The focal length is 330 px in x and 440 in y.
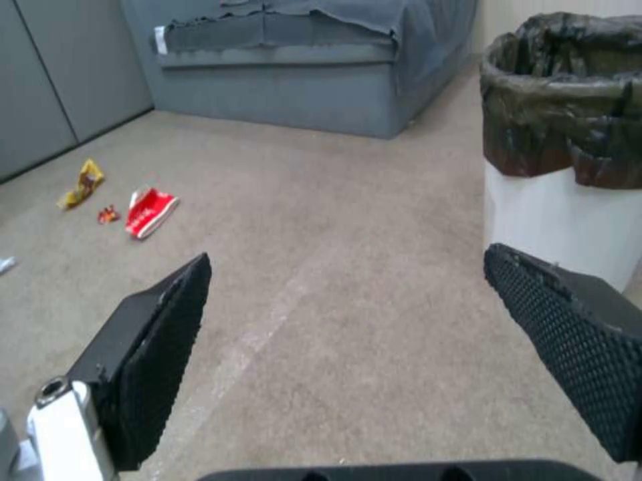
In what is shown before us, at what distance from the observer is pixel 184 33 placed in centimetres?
134.9

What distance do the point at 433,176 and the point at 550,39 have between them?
0.316 meters

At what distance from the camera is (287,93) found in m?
1.153

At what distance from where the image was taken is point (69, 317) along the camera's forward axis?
60.8 cm

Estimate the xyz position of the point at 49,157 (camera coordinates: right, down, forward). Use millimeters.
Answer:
(-1208, -285, 1414)

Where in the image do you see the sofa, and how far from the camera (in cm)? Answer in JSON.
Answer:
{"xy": [321, 93], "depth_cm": 106.2}

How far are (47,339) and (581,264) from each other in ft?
2.791

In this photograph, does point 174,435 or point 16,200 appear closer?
point 174,435

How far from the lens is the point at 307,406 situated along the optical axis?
0.397 metres

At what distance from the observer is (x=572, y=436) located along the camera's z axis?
0.322m

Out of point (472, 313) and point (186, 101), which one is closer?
point (472, 313)

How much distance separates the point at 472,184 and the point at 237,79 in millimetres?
962

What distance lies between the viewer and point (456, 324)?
0.444 m

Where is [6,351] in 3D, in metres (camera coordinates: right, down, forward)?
(-0.563, 0.144, 0.571)

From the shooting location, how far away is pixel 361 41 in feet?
2.899

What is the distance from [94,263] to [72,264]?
63mm

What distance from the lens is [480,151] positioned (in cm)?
82.5

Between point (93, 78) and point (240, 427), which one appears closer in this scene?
point (240, 427)
